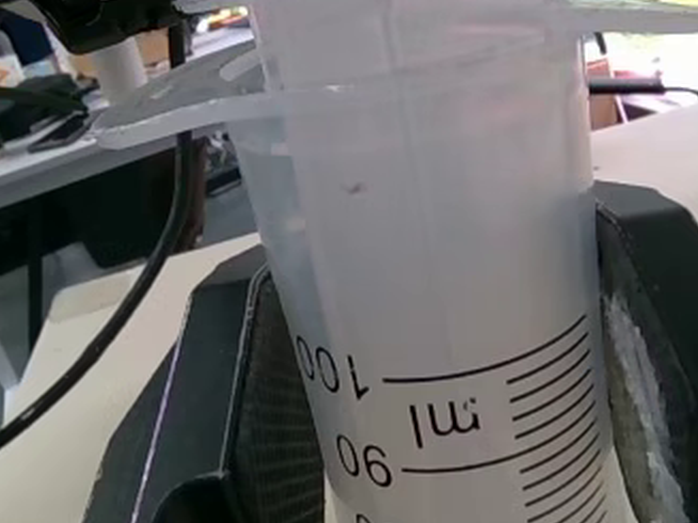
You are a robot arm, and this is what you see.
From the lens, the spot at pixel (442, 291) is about 7.4 cm away.
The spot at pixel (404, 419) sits 7.8 cm from the camera.
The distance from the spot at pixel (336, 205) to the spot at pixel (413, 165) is 0.8 cm.
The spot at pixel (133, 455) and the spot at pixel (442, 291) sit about 2.9 cm from each other.
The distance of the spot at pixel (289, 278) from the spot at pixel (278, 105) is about 1.7 cm.
